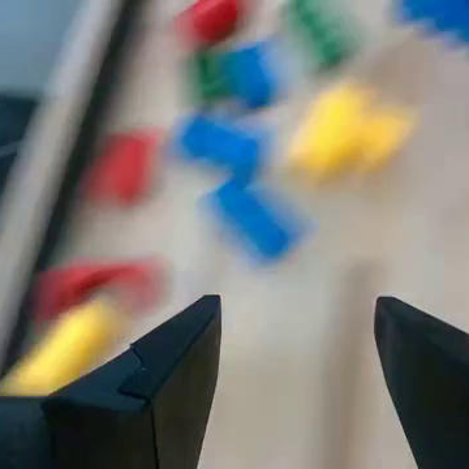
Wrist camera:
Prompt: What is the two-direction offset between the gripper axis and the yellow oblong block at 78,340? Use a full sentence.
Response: For a straight-on approach to the yellow oblong block at 78,340, shift the end effector 12.1 cm left and 9.1 cm down.

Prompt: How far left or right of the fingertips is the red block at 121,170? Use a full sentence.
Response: Compared with the fingertips, the red block at 121,170 sits off to the side by 10.9 cm left.

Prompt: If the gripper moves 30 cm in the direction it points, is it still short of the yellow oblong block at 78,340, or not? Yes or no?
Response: No

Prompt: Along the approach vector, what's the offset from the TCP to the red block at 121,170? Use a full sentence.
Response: The forward distance from the fingertips along the gripper's pointing direction to the red block at 121,170 is 20.1 cm.

